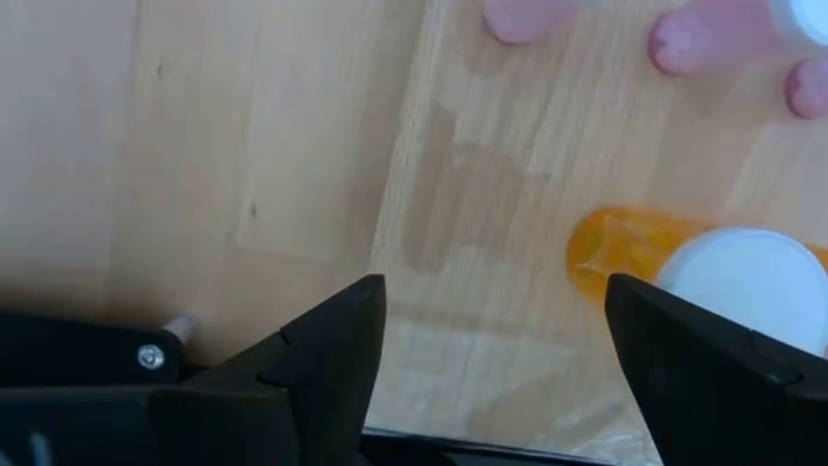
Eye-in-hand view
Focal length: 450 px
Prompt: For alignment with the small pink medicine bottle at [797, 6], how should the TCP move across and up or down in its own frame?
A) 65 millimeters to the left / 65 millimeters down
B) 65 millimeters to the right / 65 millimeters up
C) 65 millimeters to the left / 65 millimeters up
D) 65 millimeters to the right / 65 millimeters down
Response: B

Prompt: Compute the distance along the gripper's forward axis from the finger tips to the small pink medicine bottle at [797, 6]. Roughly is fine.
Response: 12 millimeters

